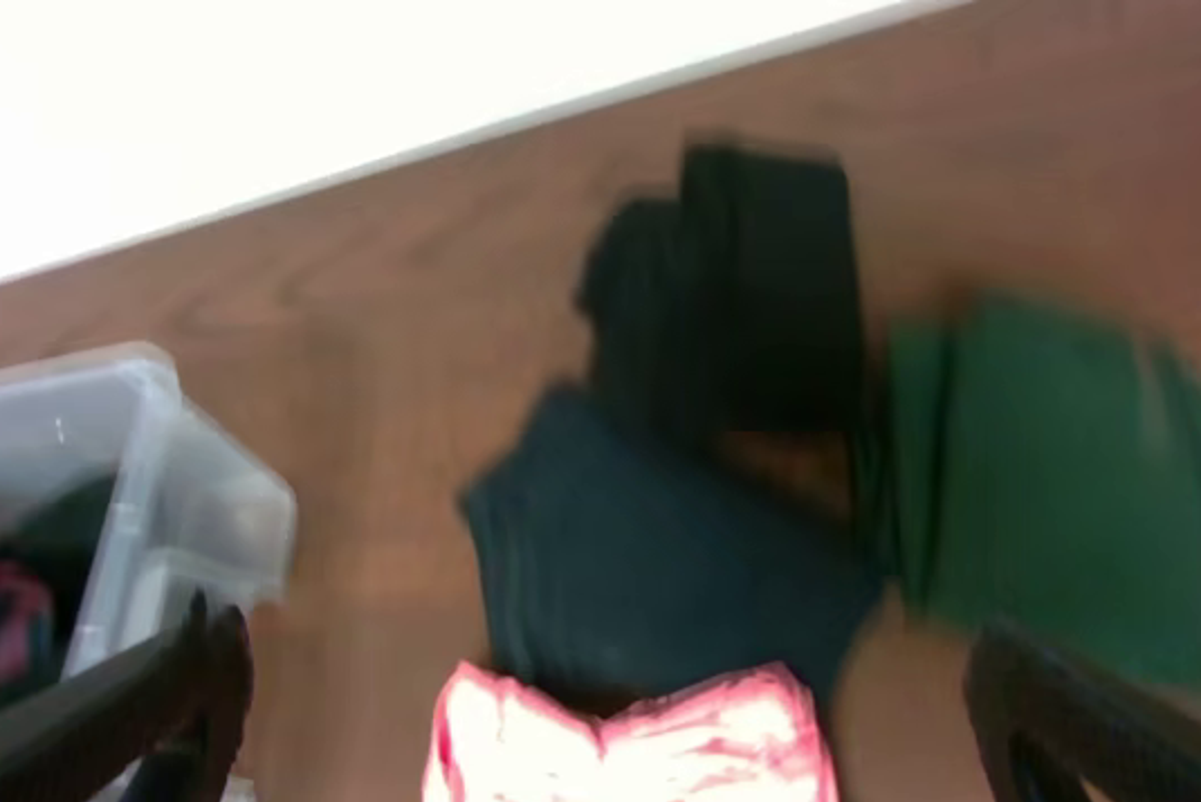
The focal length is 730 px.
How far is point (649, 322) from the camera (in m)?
0.38
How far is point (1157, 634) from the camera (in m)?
0.29
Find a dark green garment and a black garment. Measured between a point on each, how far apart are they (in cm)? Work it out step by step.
Dark green garment: at (1053, 418), depth ≈ 30.0 cm
Black garment: at (665, 582), depth ≈ 34.8 cm
Gap in the image plane ≈ 17.6 cm
Depth gap = 34.8 - 30.0 = 4.8 cm
Total distance = √(gap in the image plane² + depth gap²) = √(17.6² + 4.8²) = 18.2 cm
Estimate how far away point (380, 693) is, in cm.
38.6
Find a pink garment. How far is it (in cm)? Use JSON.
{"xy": [719, 744], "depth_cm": 29.3}
